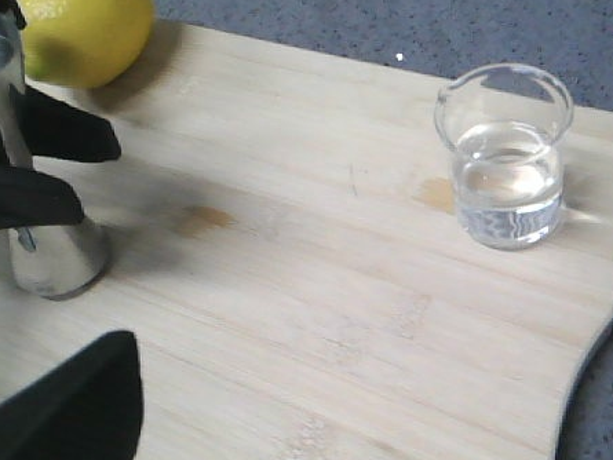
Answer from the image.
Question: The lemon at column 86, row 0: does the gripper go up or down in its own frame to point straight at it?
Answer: up

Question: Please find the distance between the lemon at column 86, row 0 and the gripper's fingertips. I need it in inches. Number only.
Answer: 11.4

